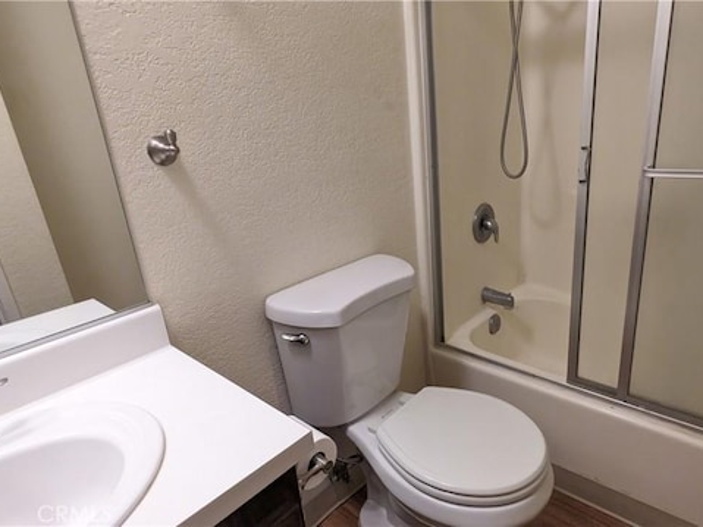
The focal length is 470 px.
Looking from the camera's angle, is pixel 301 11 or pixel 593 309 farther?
pixel 593 309

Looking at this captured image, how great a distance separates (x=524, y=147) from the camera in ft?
6.46

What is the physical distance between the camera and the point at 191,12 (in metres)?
1.01

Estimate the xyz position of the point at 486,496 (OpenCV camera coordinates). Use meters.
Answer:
(0.29, 0.50, 0.99)

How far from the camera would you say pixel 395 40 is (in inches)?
56.9

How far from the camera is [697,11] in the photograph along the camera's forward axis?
3.68ft

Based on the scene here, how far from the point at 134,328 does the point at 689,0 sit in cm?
150

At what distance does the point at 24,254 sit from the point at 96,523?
63 cm

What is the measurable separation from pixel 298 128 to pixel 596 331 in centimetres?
113

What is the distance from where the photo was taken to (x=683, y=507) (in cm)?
124

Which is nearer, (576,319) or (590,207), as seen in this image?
(576,319)

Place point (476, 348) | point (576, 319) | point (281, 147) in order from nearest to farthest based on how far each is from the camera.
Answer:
1. point (281, 147)
2. point (576, 319)
3. point (476, 348)

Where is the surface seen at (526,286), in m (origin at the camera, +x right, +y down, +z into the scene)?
(0.82, 0.11, 2.15)

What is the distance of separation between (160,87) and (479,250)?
1335 millimetres

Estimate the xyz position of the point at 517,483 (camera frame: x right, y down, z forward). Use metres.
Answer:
(0.36, 0.48, 1.00)

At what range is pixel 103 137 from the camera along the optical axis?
3.09ft

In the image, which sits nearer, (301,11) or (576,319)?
(301,11)

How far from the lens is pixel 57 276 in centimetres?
101

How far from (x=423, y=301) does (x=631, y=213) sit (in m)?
0.88

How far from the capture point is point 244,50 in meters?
1.10

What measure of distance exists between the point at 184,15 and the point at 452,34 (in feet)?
3.09

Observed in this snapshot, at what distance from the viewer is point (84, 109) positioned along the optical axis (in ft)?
3.13

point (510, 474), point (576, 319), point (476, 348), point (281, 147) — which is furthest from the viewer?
point (476, 348)
